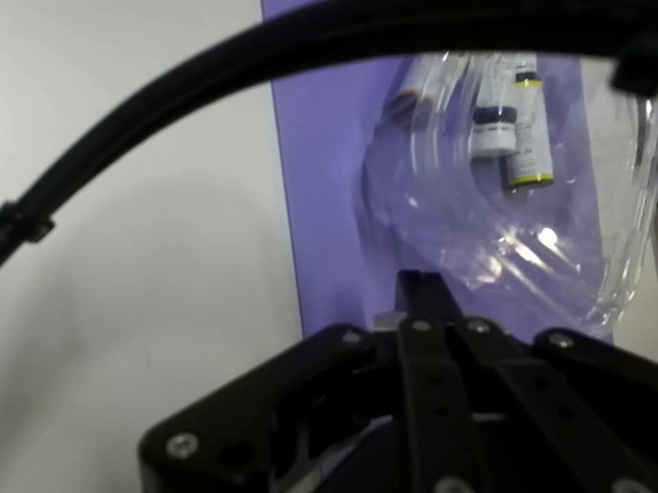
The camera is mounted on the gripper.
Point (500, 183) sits 286 mm from the camera.
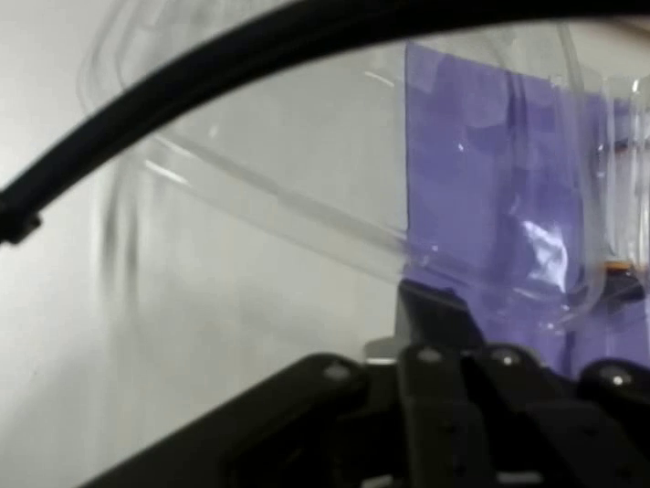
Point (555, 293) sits 261 mm from the camera.
